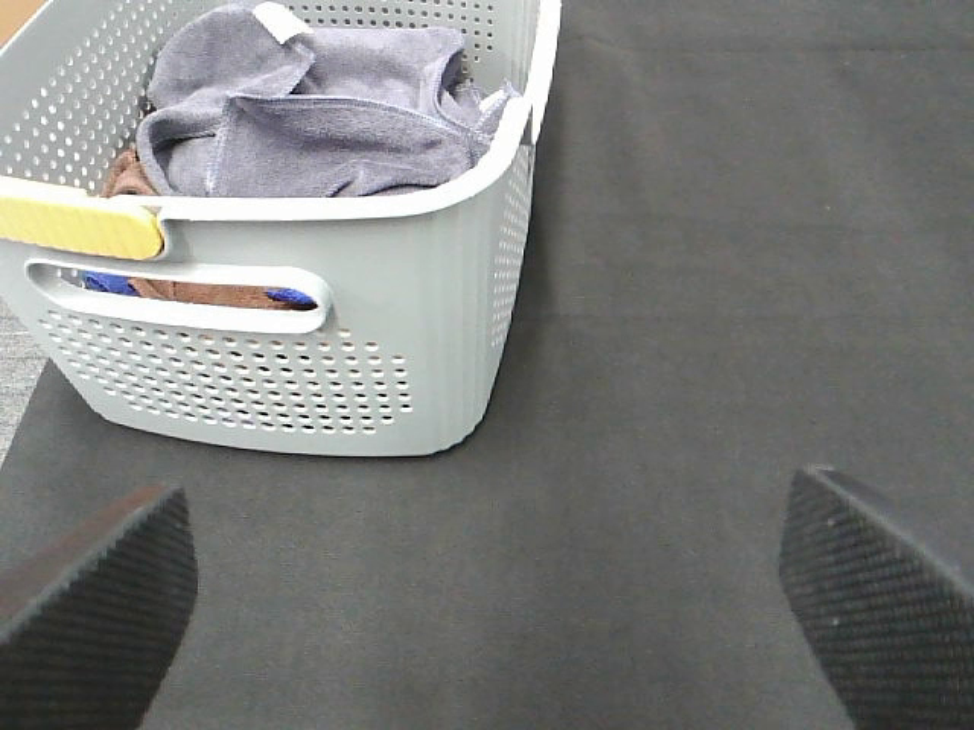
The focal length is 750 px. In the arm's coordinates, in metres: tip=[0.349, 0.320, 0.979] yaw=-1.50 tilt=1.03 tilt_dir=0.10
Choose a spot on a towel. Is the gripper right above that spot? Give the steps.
Towel: pixel (303, 114)
Spot straight below the gripper: below the picture
Error right in the picture ≈ -0.106 m
Error up in the picture ≈ 0.314 m
Picture right, in the arm's axes = (cos(yaw), sin(yaw)) = (cos(-1.50), sin(-1.50)) = (0.071, -0.997)
Picture up, in the arm's axes = (-sin(yaw), cos(yaw)) = (0.997, 0.071)
Move = error right × picture right + error up × picture up = -0.106 × (0.071, -0.997) + 0.314 × (0.997, 0.071) = (0.306, 0.128) m
Target = tip + move = (0.349, 0.320) + (0.306, 0.128) = (0.655, 0.448) m
Length of the move = √(0.306² + 0.128²) = 0.332 m
Lined up (within 0.02 m)? 0.332 ≥ 0.02, so no
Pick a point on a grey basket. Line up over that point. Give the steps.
Grey basket: pixel (303, 382)
Spot straight below the gripper: below the picture
Error right in the picture ≈ -0.087 m
Error up in the picture ≈ 0.145 m
Picture right, in the arm's axes = (cos(yaw), sin(yaw)) = (cos(-1.50), sin(-1.50)) = (0.071, -0.997)
Picture up, in the arm's axes = (-sin(yaw), cos(yaw)) = (0.997, 0.071)
Move = error right × picture right + error up × picture up = -0.087 × (0.071, -0.997) + 0.145 × (0.997, 0.071) = (0.138, 0.097) m
Target = tip + move = (0.349, 0.320) + (0.138, 0.097) = (0.487, 0.417) m
Length of the move = √(0.138² + 0.097²) = 0.169 m
Lined up to begin with (within 0.02 m)? 0.169 ≥ 0.02, so no
